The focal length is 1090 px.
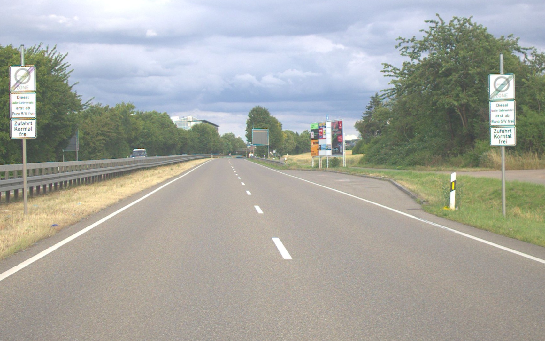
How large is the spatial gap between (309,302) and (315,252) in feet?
18.8

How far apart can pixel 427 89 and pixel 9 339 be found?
62.2 metres

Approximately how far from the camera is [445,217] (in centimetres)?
2595

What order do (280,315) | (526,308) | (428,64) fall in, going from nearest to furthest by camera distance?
1. (280,315)
2. (526,308)
3. (428,64)

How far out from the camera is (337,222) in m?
24.2

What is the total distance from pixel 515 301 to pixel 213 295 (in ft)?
10.3

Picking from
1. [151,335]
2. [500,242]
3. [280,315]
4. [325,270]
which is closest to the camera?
[151,335]

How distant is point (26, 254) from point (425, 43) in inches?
2271

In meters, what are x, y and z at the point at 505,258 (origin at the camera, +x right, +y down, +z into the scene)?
(3.40, 1.28, 16.02)

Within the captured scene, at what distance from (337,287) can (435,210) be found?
16825 mm

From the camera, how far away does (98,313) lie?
10397mm

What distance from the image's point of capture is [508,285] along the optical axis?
504 inches

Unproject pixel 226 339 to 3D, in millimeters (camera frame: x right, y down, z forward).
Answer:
(-378, 1371, 8939)

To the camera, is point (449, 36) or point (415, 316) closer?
point (415, 316)

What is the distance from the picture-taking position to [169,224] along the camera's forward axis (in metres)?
23.1

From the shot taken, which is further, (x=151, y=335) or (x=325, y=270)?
(x=325, y=270)

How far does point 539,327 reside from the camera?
32.0ft

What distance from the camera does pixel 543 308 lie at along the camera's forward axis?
11.0 m

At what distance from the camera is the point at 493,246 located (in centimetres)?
1804

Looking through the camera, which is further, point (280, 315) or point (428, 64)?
point (428, 64)

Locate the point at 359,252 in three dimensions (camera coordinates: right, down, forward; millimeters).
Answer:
(1351, 1254, 16931)

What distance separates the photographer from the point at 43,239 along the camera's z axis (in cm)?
1785

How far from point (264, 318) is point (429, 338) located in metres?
1.69
